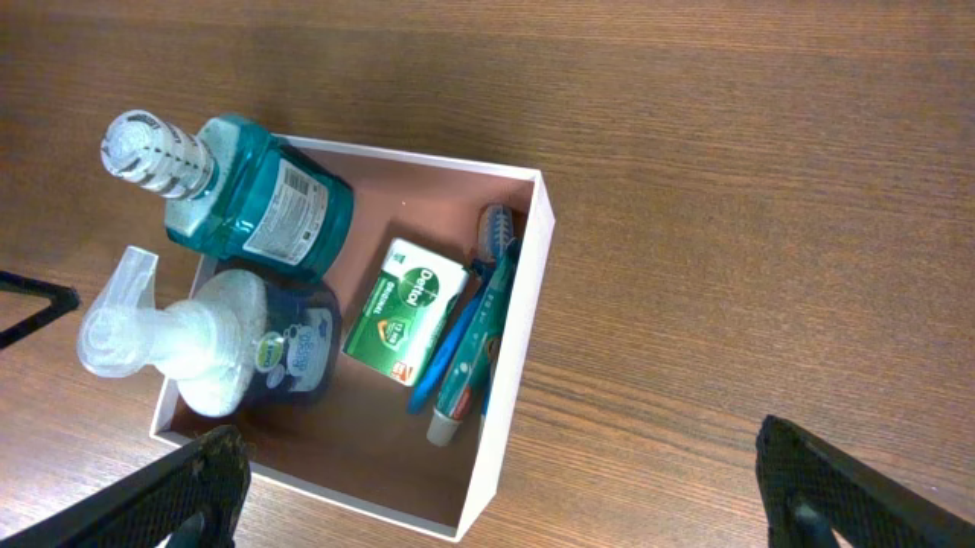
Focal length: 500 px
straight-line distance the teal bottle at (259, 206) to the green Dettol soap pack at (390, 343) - 0.116 metres
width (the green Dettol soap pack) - 0.053 metres
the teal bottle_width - 0.076 metres
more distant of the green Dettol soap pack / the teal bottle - the green Dettol soap pack
